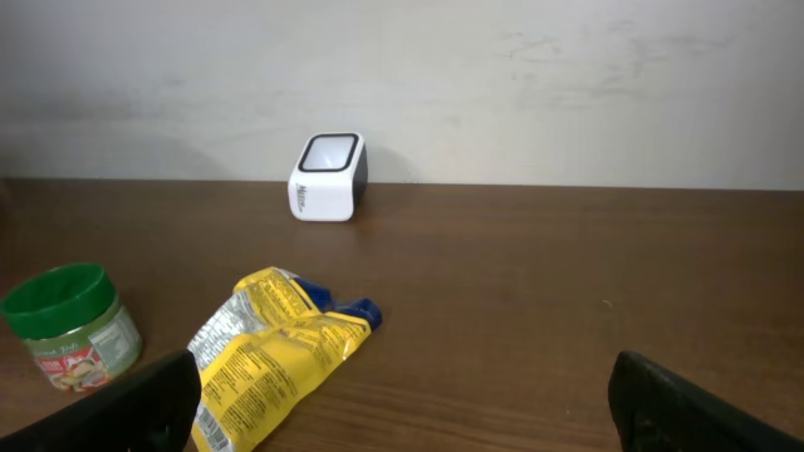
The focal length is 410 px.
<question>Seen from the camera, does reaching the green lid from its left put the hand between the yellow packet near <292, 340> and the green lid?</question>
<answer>no</answer>
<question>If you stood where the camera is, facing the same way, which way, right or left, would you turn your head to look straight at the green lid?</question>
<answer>left</answer>
